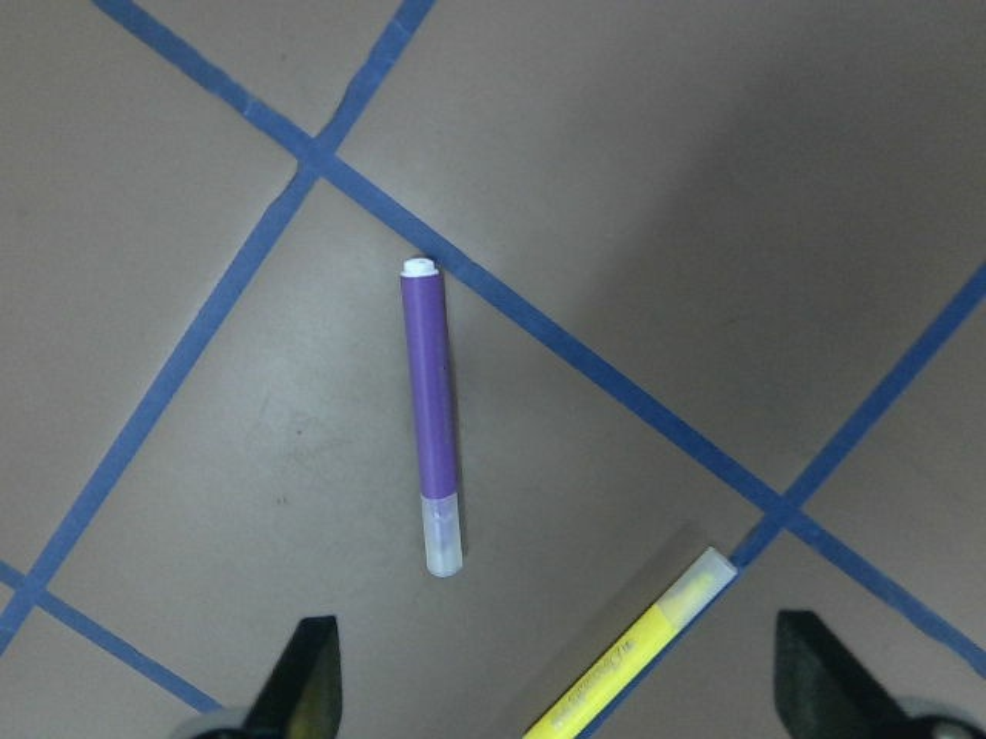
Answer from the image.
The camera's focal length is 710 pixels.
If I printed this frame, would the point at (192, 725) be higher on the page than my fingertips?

no

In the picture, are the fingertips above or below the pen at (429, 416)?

below

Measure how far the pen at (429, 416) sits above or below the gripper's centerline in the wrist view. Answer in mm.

up: 24 millimetres

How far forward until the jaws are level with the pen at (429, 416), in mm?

136 millimetres

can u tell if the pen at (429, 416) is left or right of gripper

left

